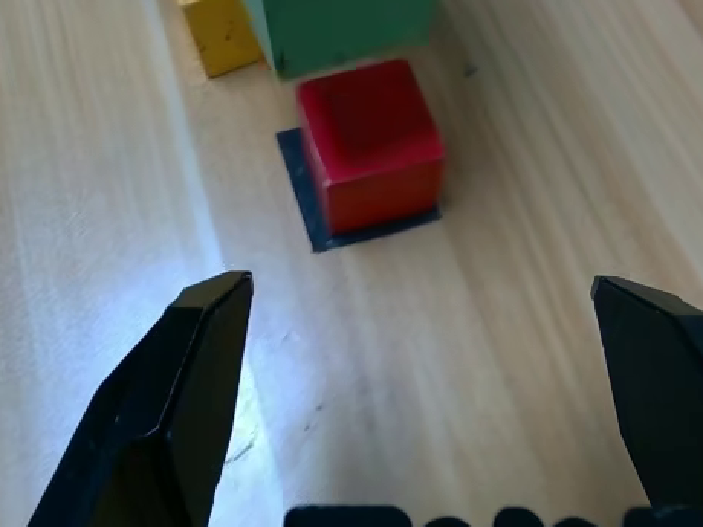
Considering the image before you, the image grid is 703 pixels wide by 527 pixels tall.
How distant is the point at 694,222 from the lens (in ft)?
0.717

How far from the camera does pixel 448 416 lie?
0.633 feet

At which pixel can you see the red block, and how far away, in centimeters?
(369, 138), 19.0 centimeters

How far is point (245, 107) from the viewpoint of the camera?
0.241m

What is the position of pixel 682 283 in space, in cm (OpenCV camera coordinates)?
(11.8, 0.7, 20.9)

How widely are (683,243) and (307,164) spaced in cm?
14.1

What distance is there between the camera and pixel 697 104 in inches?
9.39

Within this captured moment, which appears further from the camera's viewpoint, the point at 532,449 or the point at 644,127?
the point at 644,127

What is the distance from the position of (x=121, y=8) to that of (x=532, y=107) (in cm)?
17.9

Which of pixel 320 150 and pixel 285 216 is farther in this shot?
pixel 285 216

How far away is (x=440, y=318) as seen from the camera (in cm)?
20.6

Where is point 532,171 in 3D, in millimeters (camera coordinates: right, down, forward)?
(69, -35, 228)

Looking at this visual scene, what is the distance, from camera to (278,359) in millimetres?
202

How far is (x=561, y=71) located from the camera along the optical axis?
0.809 feet

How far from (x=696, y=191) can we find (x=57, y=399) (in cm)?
23.9

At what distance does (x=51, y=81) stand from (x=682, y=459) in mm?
254

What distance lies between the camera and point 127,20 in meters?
0.259

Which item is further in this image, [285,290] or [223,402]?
[285,290]
